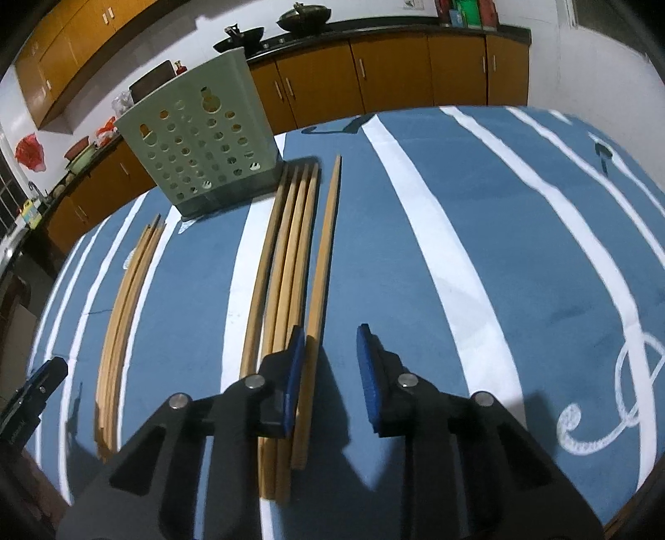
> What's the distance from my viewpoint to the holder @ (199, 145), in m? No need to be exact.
0.19 m
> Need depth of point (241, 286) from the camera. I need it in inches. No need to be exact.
7 in
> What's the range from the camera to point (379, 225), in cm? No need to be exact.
18 cm
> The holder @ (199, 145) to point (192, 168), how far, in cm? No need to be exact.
3 cm
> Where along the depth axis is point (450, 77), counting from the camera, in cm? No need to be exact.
102 cm
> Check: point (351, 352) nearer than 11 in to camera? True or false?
true
